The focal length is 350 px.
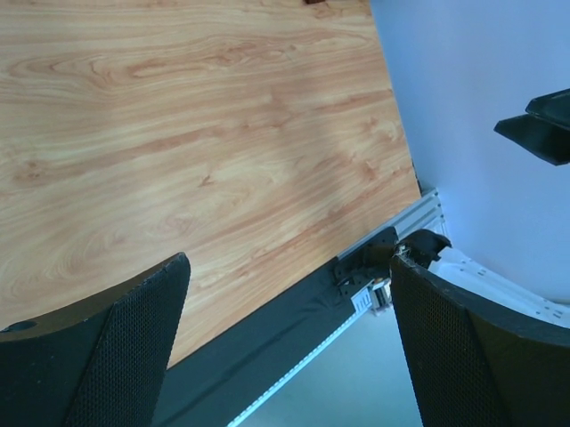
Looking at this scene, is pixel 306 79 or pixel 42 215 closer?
pixel 42 215

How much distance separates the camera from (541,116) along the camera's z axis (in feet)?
0.998

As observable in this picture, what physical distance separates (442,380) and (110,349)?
0.089m

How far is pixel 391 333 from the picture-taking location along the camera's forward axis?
0.713 m

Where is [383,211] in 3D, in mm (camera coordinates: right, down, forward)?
(193, -10, 729)

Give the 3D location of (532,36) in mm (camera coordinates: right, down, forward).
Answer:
(438, -326, 624)

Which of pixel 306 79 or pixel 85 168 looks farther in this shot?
pixel 306 79

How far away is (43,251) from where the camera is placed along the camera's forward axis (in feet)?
1.185

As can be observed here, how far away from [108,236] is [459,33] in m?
0.746

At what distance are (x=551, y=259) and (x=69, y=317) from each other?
0.911 m

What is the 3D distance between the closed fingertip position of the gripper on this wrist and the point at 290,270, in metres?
0.423

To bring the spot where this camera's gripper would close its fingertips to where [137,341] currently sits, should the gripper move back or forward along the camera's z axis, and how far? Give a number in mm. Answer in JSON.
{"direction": "back", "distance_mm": 50}

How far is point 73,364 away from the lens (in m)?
0.070

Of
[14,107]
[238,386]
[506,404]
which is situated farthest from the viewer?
[238,386]

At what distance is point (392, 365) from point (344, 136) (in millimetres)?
473

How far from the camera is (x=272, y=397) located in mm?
524

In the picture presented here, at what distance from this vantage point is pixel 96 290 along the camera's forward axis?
1.281 feet

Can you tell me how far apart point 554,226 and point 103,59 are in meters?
0.859

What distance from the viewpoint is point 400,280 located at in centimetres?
13.5

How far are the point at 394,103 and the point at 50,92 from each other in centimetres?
65.2

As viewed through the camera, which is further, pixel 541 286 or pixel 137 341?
pixel 541 286

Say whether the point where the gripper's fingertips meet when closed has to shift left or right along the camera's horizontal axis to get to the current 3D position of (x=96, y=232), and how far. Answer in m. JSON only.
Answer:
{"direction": "left", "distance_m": 0.221}

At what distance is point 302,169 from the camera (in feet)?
1.948

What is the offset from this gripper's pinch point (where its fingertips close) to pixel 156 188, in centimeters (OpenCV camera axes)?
(-16.9, -5.6, 28.9)

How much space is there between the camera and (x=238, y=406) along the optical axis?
19.15 inches

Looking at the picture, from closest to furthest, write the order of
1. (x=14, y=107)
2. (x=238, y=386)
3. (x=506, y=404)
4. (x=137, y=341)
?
(x=506, y=404) < (x=137, y=341) < (x=14, y=107) < (x=238, y=386)

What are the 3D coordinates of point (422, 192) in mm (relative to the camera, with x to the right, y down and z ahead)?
(329, -59, 868)
